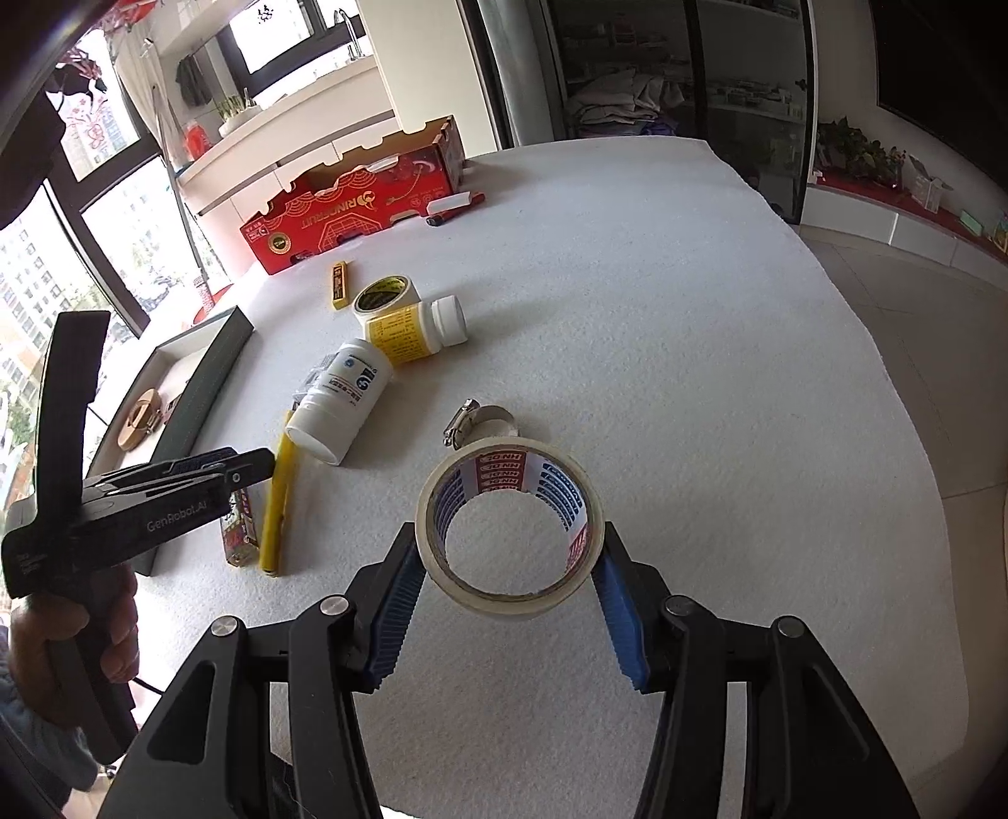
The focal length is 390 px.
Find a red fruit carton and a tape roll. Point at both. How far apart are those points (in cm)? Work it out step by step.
Red fruit carton: pixel (386, 183), depth ≈ 36.9 cm
Tape roll: pixel (523, 465), depth ≈ 12.3 cm
Difference in the image plane ≈ 33.2 cm
Depth difference = 36.9 − 12.3 = 24.6 cm
Distance = √(difference in the image plane² + depth difference²) = √(33.2² + 24.6²) = 41.3 cm
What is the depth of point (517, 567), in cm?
16.2
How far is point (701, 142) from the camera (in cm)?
43.8
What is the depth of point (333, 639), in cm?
6.5
